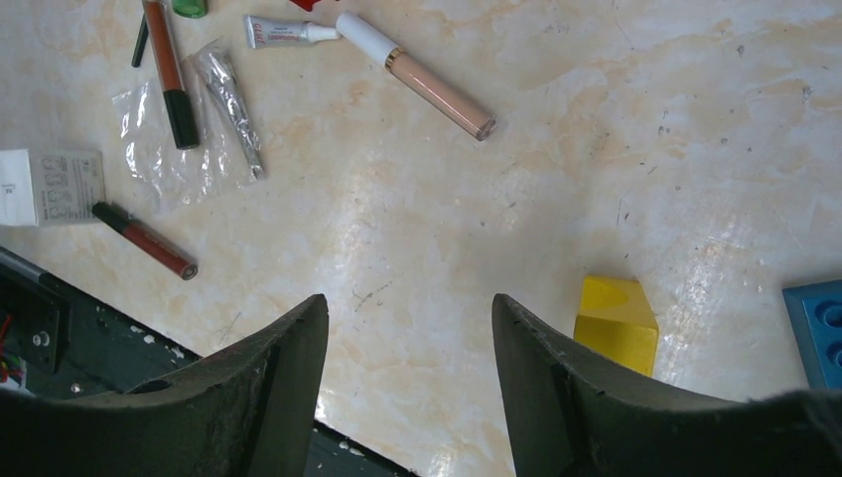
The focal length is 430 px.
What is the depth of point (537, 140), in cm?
21.2
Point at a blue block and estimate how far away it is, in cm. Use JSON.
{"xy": [814, 300], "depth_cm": 16.6}
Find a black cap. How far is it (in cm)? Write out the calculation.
Location: (177, 99)
Edges: (174, 90), (189, 148)
Size in pixels = √((189 − 174)² + (148 − 90)²) = 60 px
Real size ≈ 4.1 cm
Depth = focal length × real size / size in pixels = 430 × 4.1 / 60 = 29.4 cm
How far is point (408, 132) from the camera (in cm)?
23.7
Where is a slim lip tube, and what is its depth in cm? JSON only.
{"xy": [478, 121], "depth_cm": 21.3}
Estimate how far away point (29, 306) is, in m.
0.379
